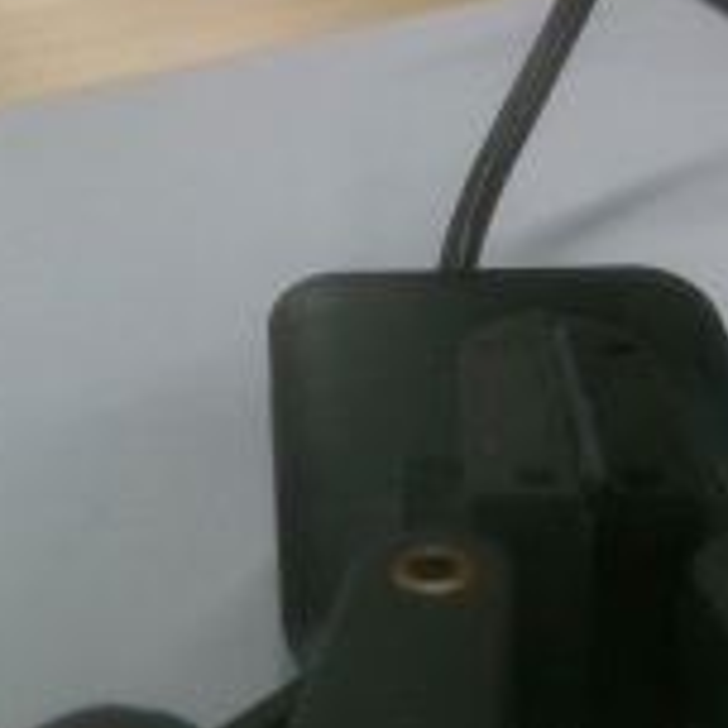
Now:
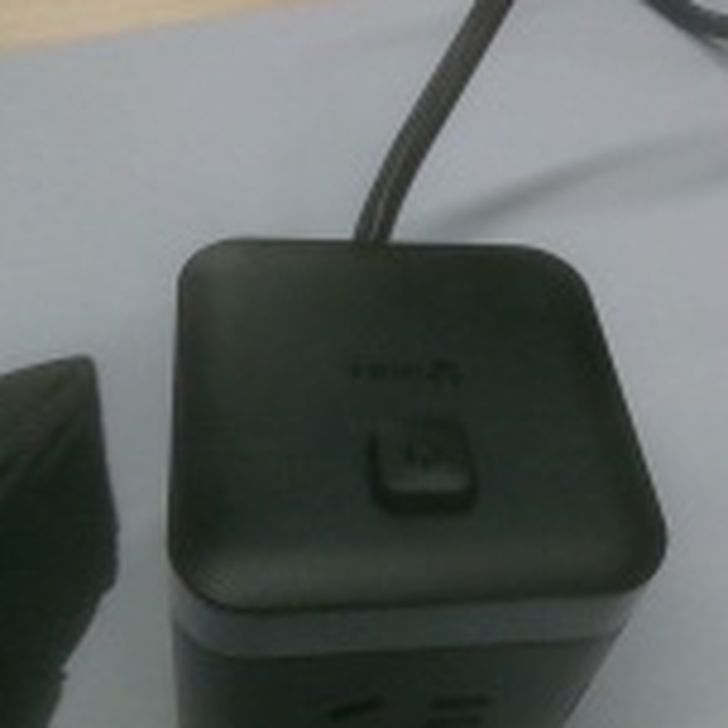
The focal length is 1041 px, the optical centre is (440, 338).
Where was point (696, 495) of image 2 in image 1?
out of view
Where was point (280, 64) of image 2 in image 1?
[340, 90]
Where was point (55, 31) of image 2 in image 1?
[106, 71]
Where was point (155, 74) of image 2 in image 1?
[213, 107]
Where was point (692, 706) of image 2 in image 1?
out of view
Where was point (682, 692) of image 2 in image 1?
out of view
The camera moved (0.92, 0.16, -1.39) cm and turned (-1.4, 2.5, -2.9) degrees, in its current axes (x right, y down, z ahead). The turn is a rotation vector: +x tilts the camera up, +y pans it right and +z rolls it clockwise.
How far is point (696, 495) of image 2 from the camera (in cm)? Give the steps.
Match in image 1: out of view, so can't triangulate
Depth by eye ≈ 20.3 cm
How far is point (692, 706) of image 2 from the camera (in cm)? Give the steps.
Match in image 1: out of view, so can't triangulate
Depth by eye ≈ 17.4 cm
